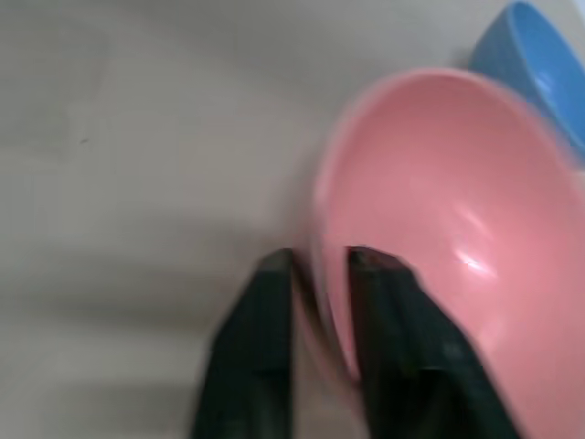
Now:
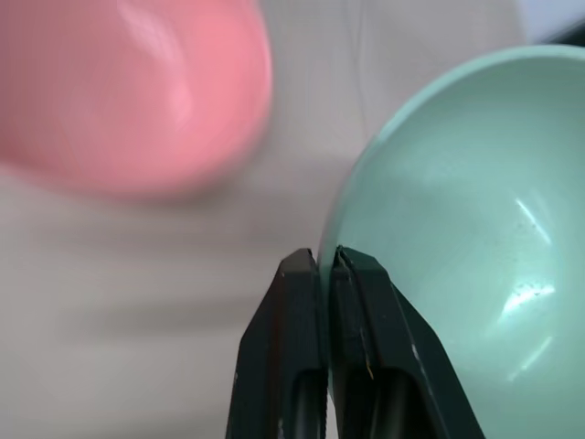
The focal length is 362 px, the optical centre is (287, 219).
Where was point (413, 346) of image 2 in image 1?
on the gripper
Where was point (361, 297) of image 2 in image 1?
on the gripper
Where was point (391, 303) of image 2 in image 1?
on the gripper
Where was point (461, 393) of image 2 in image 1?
on the gripper
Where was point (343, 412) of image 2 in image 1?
on the gripper
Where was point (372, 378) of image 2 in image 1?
on the gripper
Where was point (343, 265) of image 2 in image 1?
on the gripper
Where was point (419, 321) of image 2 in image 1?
on the gripper
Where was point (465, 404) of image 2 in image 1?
on the gripper
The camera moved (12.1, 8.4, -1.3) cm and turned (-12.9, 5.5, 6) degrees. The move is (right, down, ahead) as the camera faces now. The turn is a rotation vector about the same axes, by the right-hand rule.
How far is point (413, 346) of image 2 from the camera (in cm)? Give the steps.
In image 1: it moves with the camera, so can't triangulate
Depth ≈ 6.3 cm
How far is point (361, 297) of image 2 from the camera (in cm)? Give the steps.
In image 1: it moves with the camera, so can't triangulate
Depth ≈ 7.1 cm
